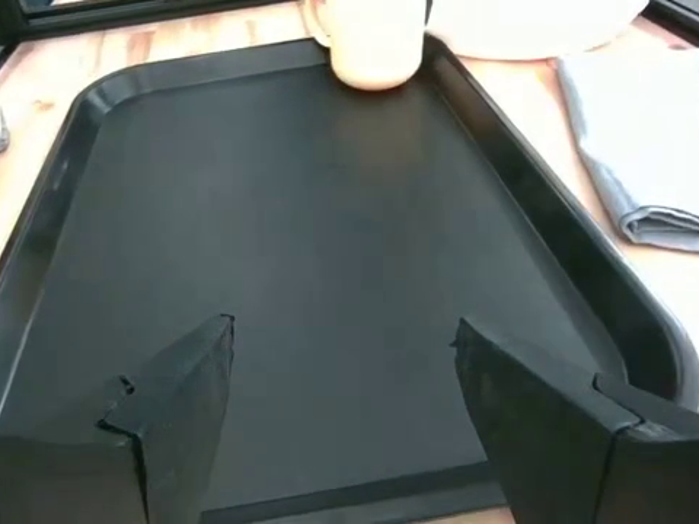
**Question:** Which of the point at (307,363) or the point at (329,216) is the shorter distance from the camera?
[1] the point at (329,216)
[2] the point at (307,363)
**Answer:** 2

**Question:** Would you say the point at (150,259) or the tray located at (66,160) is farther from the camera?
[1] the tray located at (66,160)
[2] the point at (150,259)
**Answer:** 1

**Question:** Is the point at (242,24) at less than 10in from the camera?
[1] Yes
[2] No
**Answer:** 2

